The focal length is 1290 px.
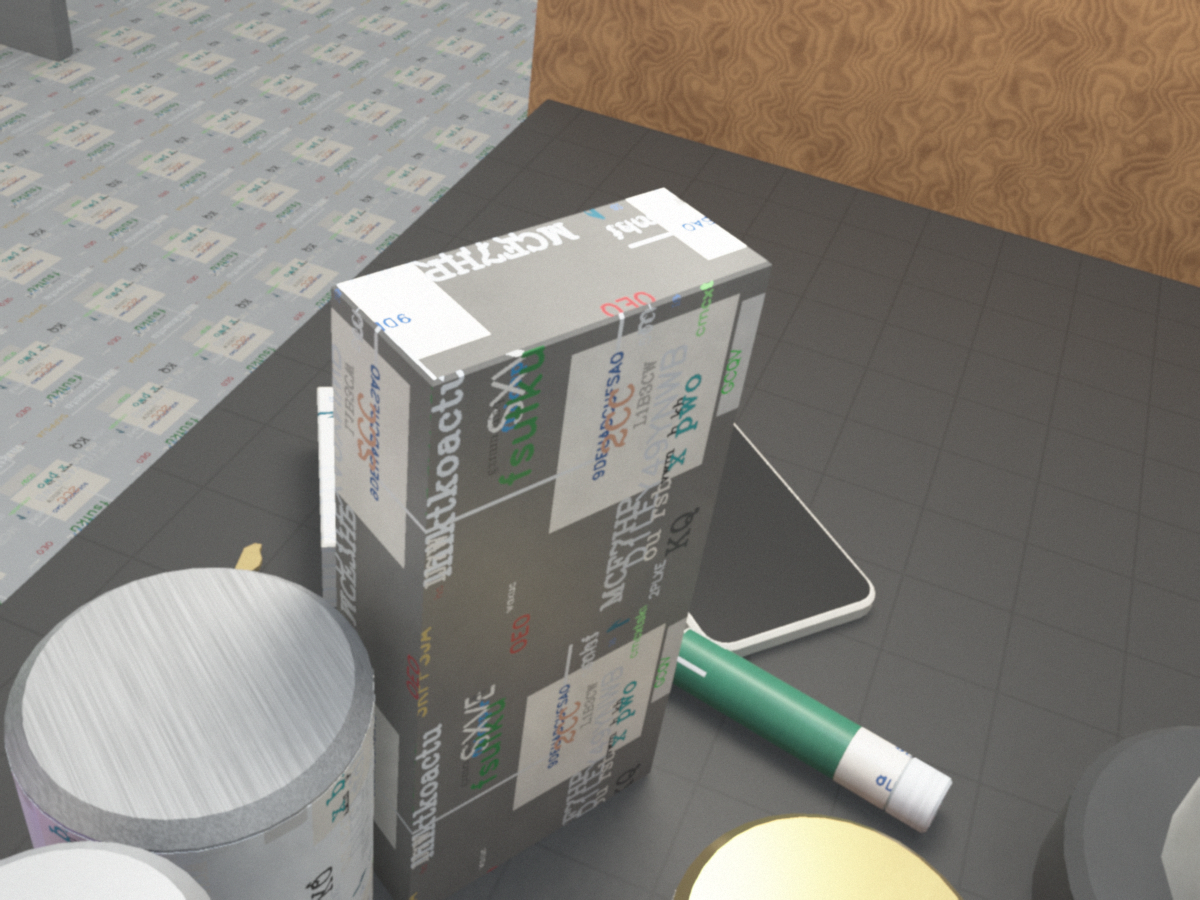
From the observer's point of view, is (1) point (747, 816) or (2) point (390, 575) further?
(1) point (747, 816)

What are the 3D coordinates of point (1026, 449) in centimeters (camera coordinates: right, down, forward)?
(18.1, 0.0, 54.7)

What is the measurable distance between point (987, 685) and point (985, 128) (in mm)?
339

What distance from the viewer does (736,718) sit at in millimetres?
409

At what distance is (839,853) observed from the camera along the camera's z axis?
1.125ft

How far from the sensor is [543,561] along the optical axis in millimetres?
290

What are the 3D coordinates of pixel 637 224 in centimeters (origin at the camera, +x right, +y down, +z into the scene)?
(0.8, -5.0, 28.4)

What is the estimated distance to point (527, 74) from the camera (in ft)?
7.502

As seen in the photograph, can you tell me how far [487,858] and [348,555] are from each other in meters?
0.114

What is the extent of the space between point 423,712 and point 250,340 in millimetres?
1381

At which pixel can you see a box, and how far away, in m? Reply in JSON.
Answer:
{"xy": [529, 514], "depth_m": 0.276}

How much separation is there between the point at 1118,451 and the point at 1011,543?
9.0cm

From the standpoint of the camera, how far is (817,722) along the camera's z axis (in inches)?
15.65

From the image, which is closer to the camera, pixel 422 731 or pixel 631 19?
pixel 422 731

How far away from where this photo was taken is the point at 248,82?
213.5cm

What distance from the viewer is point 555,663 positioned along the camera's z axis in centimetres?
32.0

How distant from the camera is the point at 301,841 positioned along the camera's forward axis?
0.260 m

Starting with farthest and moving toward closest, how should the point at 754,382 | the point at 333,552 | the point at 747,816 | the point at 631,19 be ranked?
1. the point at 631,19
2. the point at 754,382
3. the point at 333,552
4. the point at 747,816
